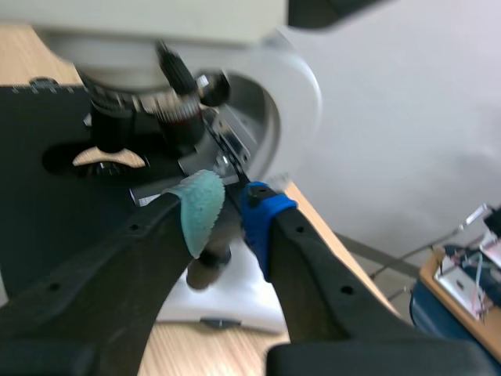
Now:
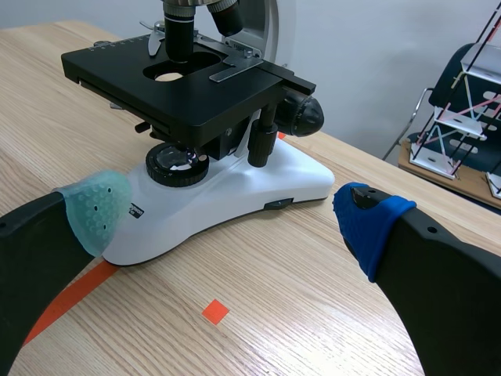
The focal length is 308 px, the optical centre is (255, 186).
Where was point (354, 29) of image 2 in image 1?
[432, 113]
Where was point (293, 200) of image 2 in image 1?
[240, 324]
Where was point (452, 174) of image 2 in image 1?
[478, 314]
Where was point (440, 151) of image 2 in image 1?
[474, 279]
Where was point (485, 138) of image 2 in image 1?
out of view
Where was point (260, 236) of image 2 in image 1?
[176, 356]
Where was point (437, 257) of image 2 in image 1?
on the gripper
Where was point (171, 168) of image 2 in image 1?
hidden
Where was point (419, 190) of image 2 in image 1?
hidden
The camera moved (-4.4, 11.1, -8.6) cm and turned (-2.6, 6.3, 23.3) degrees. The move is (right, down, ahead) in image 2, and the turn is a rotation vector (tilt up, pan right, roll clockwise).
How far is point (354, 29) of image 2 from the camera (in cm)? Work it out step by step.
In image 1: (432, 113)
Lens distortion: small
Without the rotation = (432, 113) rotated by (2.6, -6.3, -23.3) degrees = (349, 47)
Shift in y = 47 - 29 = 18 px
Pixels from centre = 47 - 186 = -139 px
Depth = (focal length × move down - pixels from centre × move ahead) / shift = (308 × 11.1 - (-139) × (-8.6)) / 18 = (3418.8 - 1195.4) / 18 = 2223.4 / 18 = 123.5 cm
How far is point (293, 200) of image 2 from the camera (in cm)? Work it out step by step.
In image 1: (240, 324)
Lens distortion: small
Without the rotation = (240, 324) rotated by (2.6, -6.3, -23.3) degrees = (260, 310)
Shift in y = 310 - 200 = 110 px
Pixels from centre = 310 - 186 = 124 px
Depth = (focal length × move down - pixels from centre × move ahead) / shift = (308 × 11.1 - 124 × (-8.6)) / 110 = (3418.8 - (-1066.4)) / 110 = 4485.2 / 110 = 40.8 cm
